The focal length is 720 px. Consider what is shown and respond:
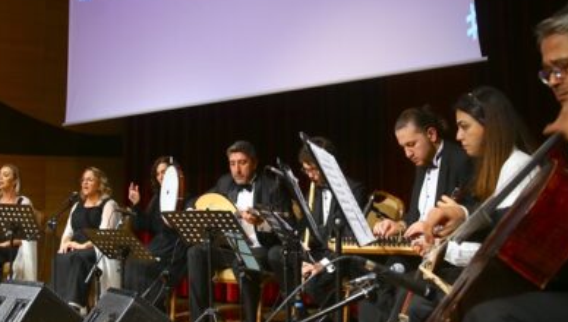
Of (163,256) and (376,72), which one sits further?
(163,256)

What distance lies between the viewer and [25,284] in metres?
4.17

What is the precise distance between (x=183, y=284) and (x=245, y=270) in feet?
8.16

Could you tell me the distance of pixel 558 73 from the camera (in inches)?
69.3

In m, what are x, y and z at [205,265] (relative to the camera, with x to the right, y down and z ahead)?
(-0.59, 0.78, 5.32)

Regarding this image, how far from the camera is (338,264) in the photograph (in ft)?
7.71

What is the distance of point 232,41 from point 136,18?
3.44 ft

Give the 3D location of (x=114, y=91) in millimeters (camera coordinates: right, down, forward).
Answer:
(-1398, -575, 5890)

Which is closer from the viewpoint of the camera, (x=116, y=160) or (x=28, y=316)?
(x=28, y=316)

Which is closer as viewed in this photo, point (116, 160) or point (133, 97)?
point (133, 97)

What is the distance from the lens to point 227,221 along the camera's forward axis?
3.84 m

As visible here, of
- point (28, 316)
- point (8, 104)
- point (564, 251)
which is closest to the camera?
point (564, 251)

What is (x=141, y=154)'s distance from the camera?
7.50 m

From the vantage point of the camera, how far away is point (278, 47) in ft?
16.0

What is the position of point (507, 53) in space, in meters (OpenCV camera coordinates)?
(1.41, -0.68, 4.61)

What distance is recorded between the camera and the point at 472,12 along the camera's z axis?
4038 millimetres

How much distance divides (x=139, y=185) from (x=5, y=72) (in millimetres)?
2028

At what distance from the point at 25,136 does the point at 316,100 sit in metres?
3.69

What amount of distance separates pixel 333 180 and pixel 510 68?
8.78 ft

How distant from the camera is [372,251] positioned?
3160 mm

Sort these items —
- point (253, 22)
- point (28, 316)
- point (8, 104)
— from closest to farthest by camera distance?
point (28, 316) < point (253, 22) < point (8, 104)

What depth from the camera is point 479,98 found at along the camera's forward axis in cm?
285

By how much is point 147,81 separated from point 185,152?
1.54m
